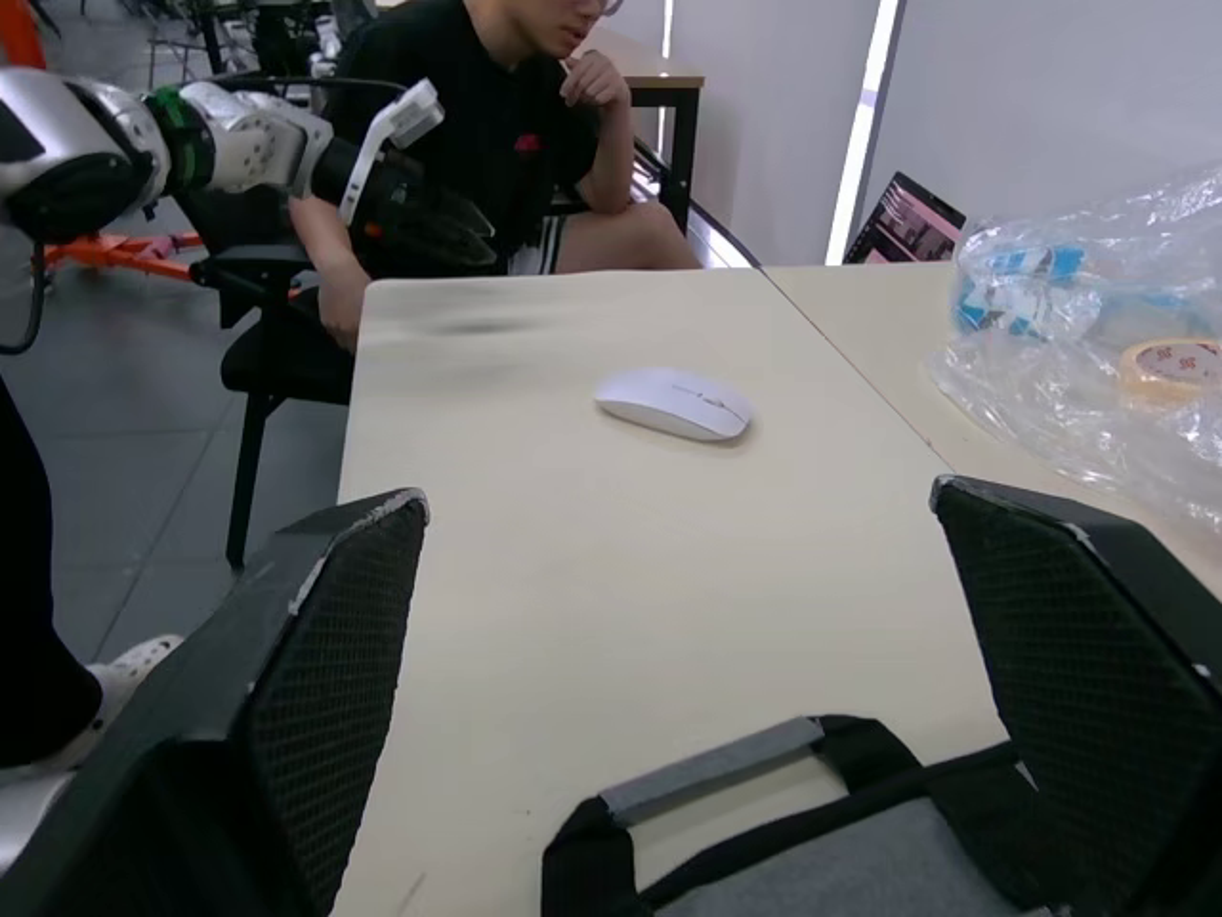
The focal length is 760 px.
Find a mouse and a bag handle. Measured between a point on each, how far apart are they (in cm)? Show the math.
Mouse: pixel (676, 402), depth: about 51.1 cm
Bag handle: pixel (587, 860), depth: about 26.7 cm
Offset across the image: about 18.6 cm
Depth offset = 51.1 - 26.7 = 24.4 cm
Distance = sqrt(offset across the image^2 + depth offset^2) = sqrt(18.6^2 + 24.4^2) = 30.7 cm
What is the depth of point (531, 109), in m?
1.024
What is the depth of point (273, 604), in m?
0.066
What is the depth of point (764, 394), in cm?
55.7
